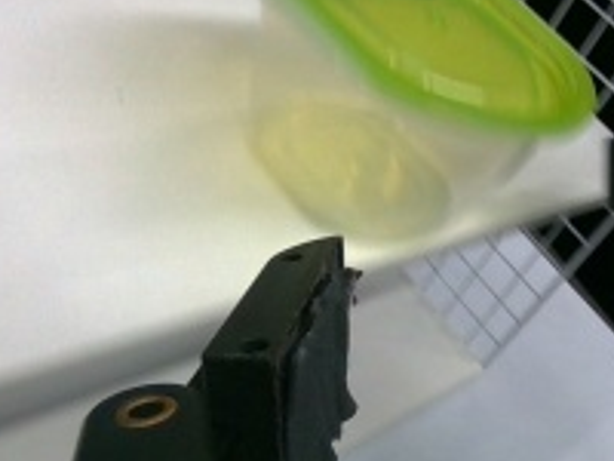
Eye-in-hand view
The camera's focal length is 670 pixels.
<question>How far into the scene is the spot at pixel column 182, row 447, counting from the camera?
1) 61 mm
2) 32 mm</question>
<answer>1)</answer>
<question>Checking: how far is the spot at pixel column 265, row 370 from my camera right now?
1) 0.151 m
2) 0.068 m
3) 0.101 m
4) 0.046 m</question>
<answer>2)</answer>
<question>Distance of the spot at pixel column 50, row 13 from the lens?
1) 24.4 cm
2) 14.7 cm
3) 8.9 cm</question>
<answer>1)</answer>
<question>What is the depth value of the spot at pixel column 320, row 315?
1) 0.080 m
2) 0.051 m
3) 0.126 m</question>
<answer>1)</answer>
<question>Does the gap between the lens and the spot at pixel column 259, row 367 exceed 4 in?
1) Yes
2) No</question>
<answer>2)</answer>
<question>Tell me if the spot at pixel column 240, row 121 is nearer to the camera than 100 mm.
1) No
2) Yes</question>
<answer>1)</answer>
